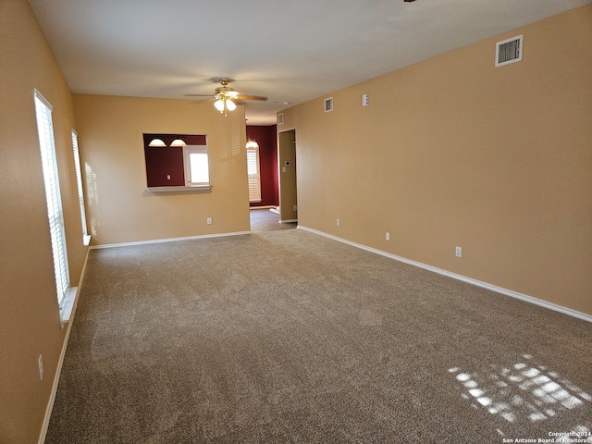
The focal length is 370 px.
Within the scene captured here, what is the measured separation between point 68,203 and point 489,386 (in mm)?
4357

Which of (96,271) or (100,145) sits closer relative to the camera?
(96,271)

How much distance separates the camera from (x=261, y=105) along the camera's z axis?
25.8 ft

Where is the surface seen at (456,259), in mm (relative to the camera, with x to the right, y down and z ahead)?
(1895, 442, 4422)

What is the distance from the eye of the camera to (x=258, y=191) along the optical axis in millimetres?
12219

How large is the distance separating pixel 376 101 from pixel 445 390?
4288 mm

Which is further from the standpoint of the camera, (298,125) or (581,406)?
(298,125)

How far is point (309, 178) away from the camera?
766 cm

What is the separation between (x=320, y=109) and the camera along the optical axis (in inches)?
275

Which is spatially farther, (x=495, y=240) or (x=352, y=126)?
(x=352, y=126)

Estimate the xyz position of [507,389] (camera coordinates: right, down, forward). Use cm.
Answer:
(128, 102, 227)

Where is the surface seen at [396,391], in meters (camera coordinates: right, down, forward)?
(0.61, 1.04, 2.28)

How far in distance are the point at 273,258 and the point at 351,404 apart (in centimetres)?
354

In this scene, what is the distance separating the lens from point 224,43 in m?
3.81

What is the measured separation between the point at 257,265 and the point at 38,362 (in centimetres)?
335

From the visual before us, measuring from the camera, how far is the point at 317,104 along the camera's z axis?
7.08 metres

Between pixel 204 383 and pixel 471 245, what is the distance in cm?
322

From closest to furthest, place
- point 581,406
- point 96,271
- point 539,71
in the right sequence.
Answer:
point 581,406
point 539,71
point 96,271

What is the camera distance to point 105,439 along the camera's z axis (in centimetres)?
193

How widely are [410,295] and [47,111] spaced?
399 cm

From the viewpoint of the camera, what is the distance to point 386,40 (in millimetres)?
3816

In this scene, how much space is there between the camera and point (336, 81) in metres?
5.73

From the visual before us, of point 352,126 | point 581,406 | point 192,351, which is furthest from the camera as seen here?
point 352,126
